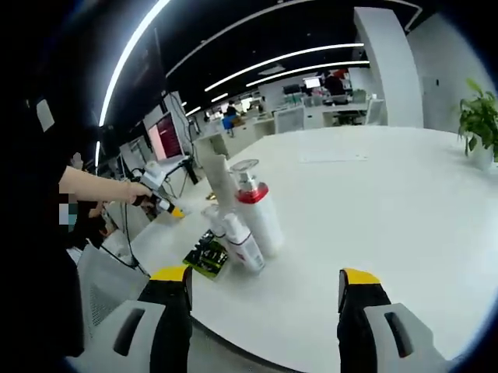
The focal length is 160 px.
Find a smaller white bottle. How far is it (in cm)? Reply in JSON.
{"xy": [243, 244], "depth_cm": 21.4}
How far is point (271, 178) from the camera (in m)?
0.55
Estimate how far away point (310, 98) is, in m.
3.41
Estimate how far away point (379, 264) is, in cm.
18.3
